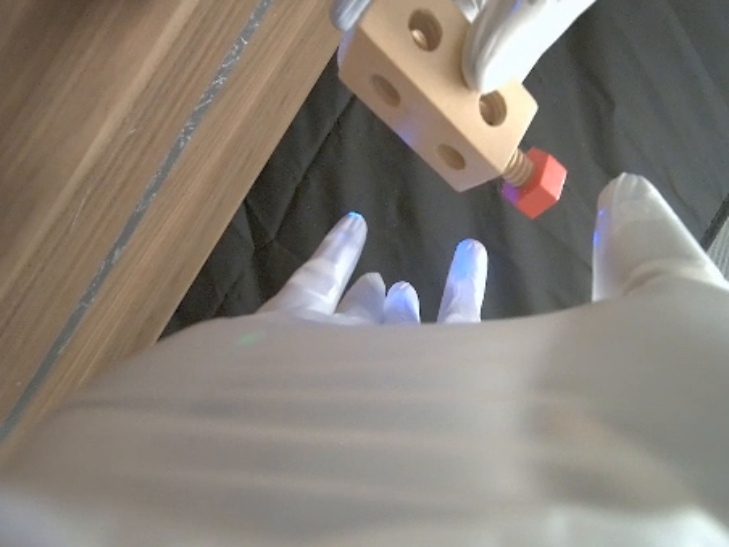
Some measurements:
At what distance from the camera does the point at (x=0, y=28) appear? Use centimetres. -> Close to 16.3 centimetres.
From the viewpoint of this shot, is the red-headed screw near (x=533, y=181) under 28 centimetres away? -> yes
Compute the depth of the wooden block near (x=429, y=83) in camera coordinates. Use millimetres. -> That's 101 millimetres.
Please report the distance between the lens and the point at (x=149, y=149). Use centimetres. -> Roughly 29.1 centimetres.
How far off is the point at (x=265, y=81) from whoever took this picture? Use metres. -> 0.403 metres from the camera.
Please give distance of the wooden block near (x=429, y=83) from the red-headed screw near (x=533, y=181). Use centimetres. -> The distance is about 5.4 centimetres.
